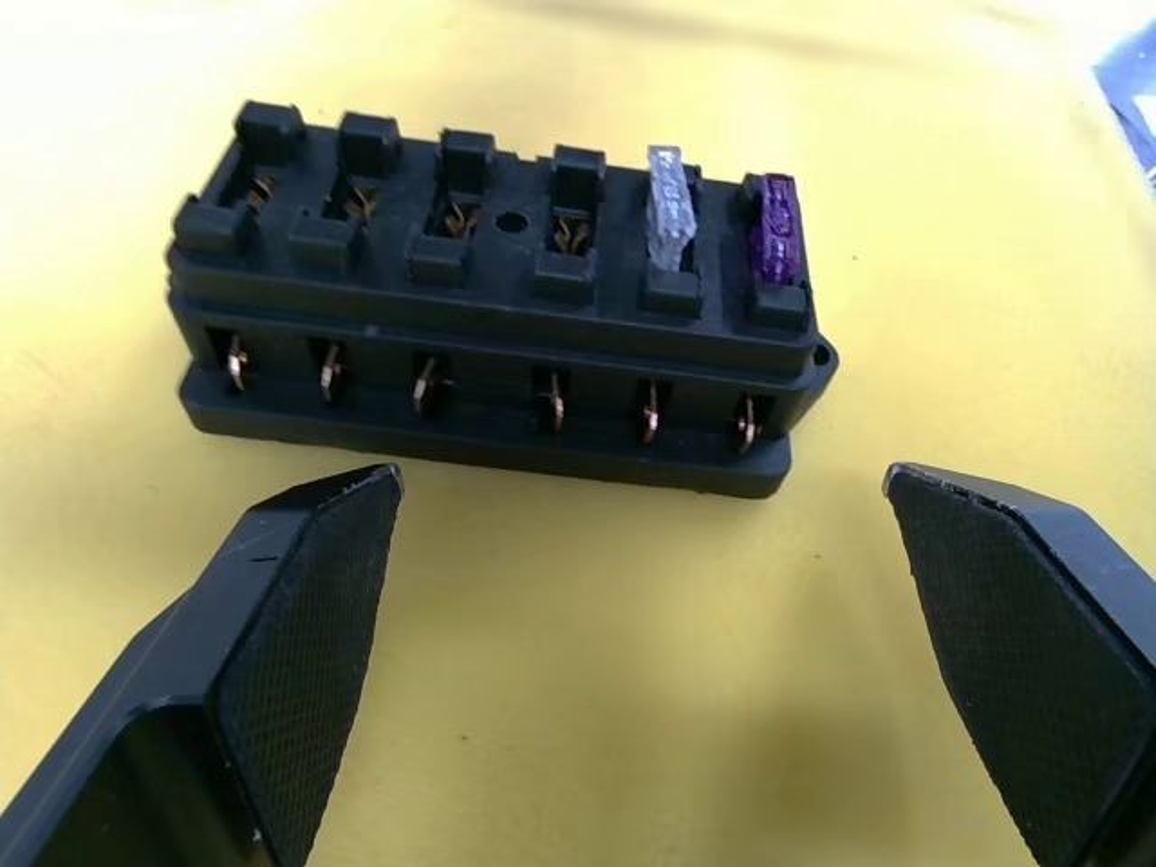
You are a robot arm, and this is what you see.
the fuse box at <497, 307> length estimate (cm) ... 8.9
